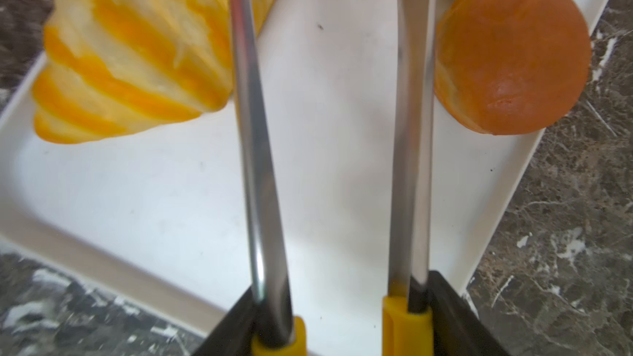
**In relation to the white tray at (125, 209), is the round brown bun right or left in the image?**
Right

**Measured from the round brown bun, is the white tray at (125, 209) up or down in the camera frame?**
Down

